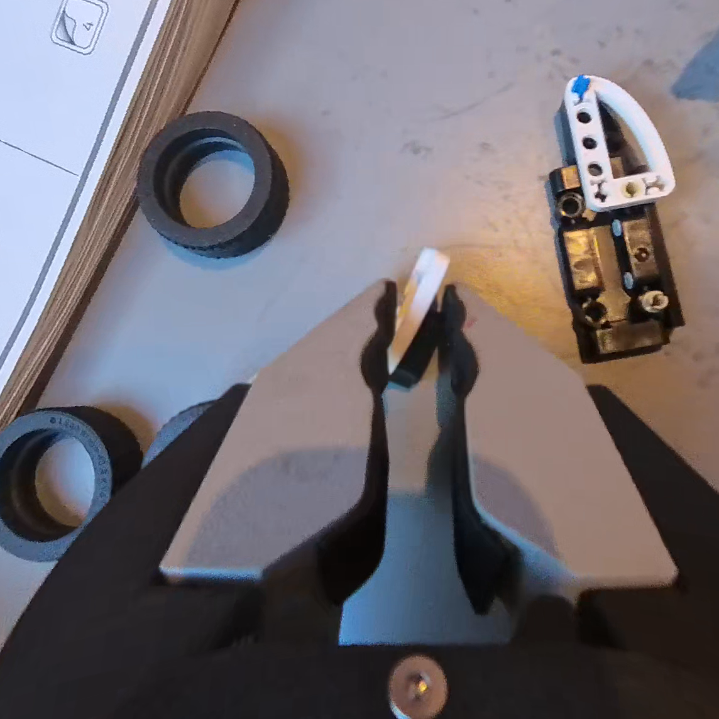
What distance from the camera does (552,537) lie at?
67 mm

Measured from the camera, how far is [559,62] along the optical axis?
0.486 feet

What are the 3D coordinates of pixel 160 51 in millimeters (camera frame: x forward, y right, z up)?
(154, -57, 91)

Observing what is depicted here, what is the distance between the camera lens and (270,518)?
0.243ft

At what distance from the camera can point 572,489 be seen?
0.237ft

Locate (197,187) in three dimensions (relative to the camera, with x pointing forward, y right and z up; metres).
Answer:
(0.170, -0.051, 0.056)

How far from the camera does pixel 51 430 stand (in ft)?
0.530

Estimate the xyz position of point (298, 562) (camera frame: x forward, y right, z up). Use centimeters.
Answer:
(6.8, -0.7, -2.6)

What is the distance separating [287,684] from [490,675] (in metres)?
0.020

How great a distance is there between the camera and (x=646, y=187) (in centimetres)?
13.1

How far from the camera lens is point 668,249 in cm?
13.9

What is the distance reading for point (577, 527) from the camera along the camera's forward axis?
6.7 centimetres

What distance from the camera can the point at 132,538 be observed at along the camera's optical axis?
7.4 cm
